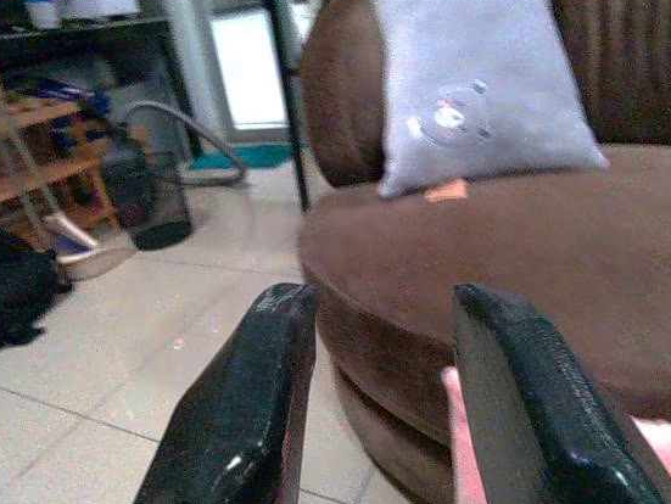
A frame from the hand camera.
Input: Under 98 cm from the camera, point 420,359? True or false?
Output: true
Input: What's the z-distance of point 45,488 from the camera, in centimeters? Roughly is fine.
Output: 81 cm
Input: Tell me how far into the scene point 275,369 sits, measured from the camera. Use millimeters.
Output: 67 mm
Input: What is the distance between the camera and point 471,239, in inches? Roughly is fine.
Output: 20 in
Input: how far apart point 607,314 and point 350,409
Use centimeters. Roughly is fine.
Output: 43 cm
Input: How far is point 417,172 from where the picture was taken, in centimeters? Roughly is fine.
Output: 62 cm
